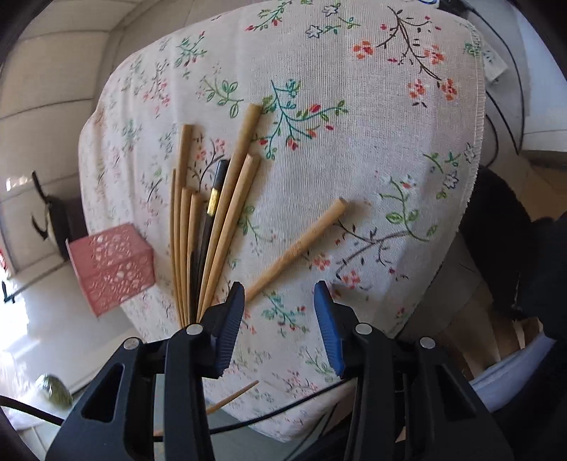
**Question:** The spot at pixel (311, 268) — depth?
[a] 7.5 cm [b] 12.9 cm
**Answer:** [b] 12.9 cm

**Question:** Where along the depth axis is the spot at pixel (297, 218), counting from the camera?
[a] 12.3 cm [b] 24.8 cm [c] 49.8 cm [d] 6.1 cm
**Answer:** [a] 12.3 cm

**Question:** From where this photo was taken, how far away is the single wooden chopstick at pixel (298, 248)?
[a] 12.4 cm [b] 8.8 cm
**Answer:** [a] 12.4 cm

**Question:** How far into the scene is the spot at pixel (211, 168), counting from the camera?
[a] 9.6 cm [b] 6.4 cm [c] 4.2 cm [d] 14.4 cm
**Answer:** [d] 14.4 cm

**Question:** Does the spot at pixel (203, 80) sit beyond the 7 cm mark from the camera?
[a] No [b] Yes
**Answer:** [b] Yes

